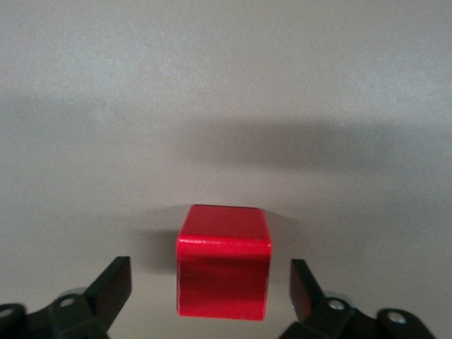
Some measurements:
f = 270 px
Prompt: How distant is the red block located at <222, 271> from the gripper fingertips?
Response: 0.9 inches

